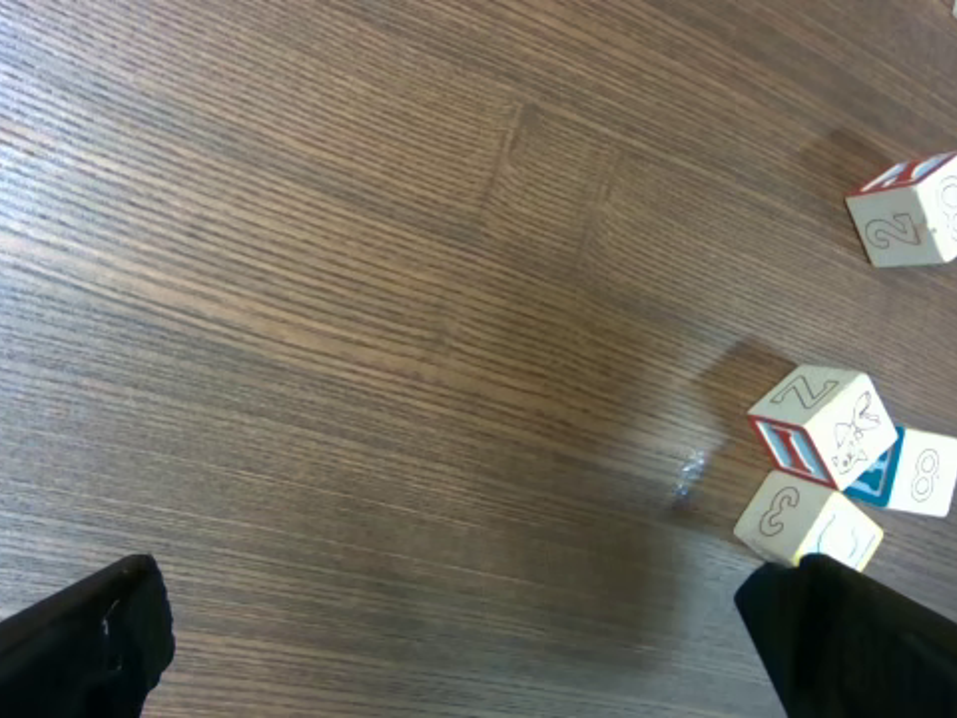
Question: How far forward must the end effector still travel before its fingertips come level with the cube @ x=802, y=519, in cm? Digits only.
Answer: 10.4

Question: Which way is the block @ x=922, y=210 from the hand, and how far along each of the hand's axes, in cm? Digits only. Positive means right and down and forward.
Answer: 14.9, -2.3, 14.7

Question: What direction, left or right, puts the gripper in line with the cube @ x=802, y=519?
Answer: right

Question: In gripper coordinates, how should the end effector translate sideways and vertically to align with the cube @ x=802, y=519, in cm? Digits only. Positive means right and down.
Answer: 11.0, 7.4

